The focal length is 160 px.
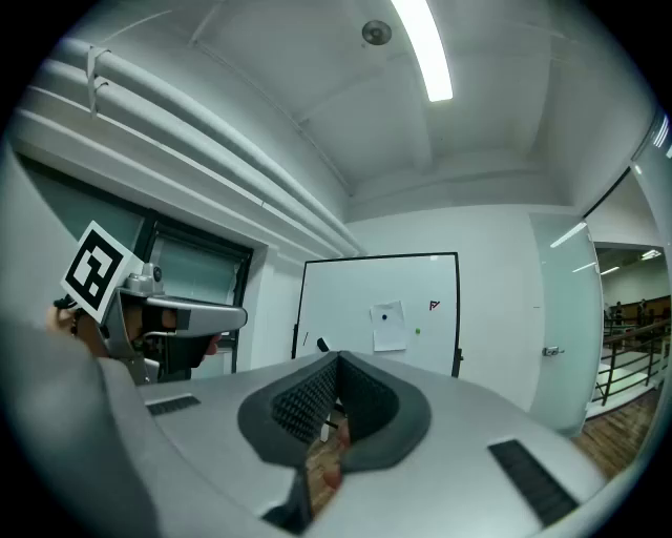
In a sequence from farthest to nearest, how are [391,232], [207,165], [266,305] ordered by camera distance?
[391,232] → [266,305] → [207,165]

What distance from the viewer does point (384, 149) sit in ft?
5.939

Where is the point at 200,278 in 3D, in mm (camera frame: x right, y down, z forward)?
(-1128, 74, 1051)

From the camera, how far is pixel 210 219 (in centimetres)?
90.8

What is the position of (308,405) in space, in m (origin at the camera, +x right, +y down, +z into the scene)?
(-0.016, 0.072, 0.069)

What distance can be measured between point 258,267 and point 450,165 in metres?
2.770

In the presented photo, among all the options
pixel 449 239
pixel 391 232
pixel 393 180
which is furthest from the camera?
pixel 393 180

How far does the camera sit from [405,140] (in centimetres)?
162.1

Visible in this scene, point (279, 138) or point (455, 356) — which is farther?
point (279, 138)

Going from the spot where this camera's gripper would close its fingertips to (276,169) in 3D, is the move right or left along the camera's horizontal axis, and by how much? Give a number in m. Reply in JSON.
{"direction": "left", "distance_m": 0.345}

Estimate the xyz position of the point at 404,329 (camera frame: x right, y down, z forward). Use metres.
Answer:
(0.411, 0.371, 0.915)

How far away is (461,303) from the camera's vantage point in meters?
1.323

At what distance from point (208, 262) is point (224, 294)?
317 millimetres

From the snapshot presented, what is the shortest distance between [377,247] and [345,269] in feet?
2.904

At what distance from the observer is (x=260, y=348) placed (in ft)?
3.812

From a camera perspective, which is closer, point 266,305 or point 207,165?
point 207,165

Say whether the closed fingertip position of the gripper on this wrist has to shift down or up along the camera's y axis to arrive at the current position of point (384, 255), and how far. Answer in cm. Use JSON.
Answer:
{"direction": "up", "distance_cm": 15.2}

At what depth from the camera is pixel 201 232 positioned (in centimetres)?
100.8

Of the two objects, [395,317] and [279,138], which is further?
[279,138]

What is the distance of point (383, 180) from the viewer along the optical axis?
2244 millimetres

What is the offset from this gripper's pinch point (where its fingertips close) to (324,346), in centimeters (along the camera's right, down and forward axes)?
(-9.6, 52.0, 101.6)

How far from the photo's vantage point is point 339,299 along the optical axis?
3.868 ft

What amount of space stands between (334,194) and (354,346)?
6.431 feet

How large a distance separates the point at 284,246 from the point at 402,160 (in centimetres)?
204.6

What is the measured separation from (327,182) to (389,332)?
1978mm

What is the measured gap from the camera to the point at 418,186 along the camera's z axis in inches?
76.76

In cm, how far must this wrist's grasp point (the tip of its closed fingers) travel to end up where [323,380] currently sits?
2.6
